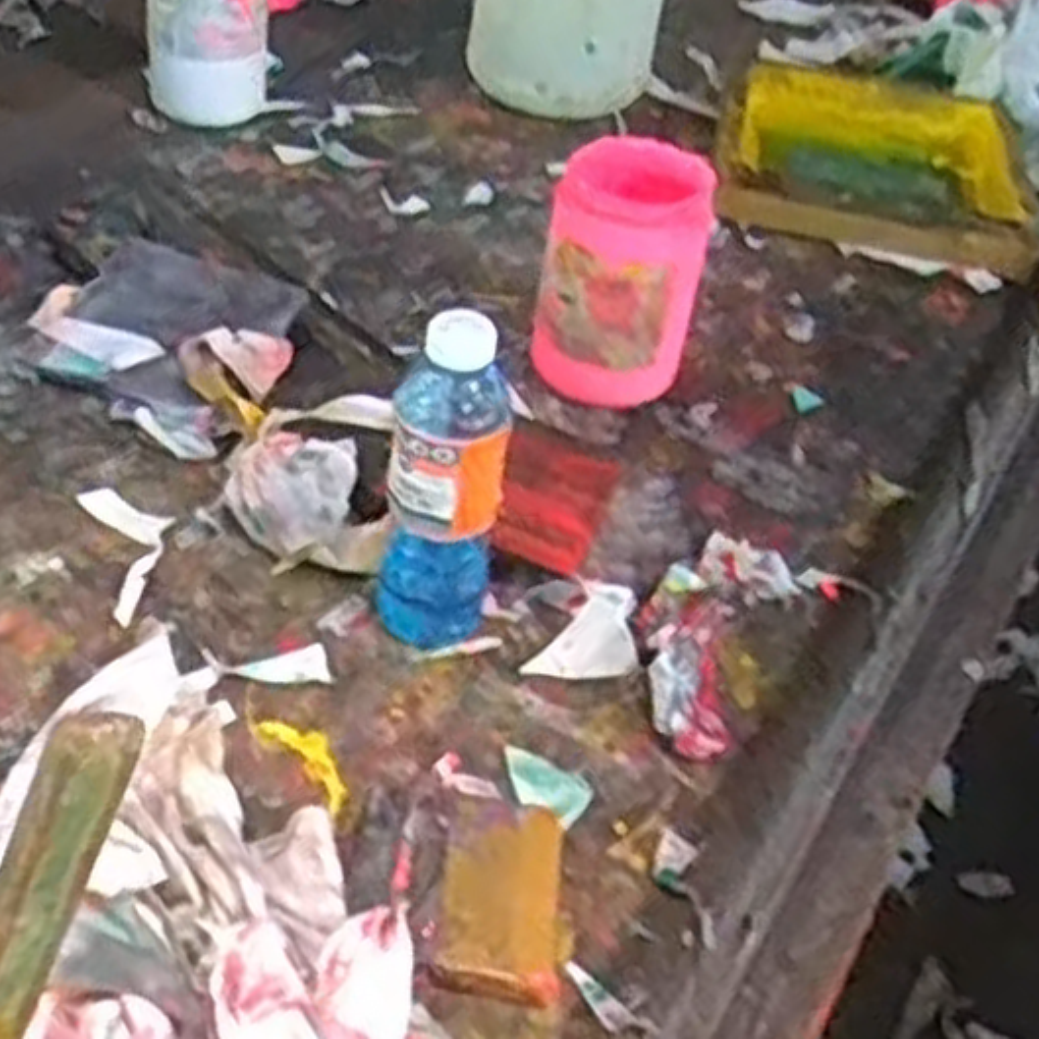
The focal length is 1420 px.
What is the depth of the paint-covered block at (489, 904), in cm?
60.5
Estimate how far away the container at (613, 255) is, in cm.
88.6
